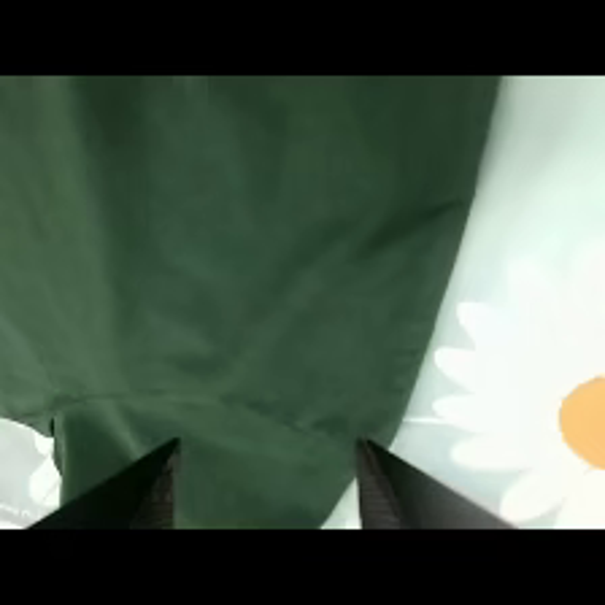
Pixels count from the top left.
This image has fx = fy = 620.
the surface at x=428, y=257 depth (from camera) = 0.206 m
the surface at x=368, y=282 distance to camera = 0.223 m
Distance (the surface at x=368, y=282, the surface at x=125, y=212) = 0.109 m
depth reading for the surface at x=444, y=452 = 0.252 m
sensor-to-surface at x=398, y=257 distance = 0.212 m
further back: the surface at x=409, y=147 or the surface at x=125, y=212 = the surface at x=125, y=212
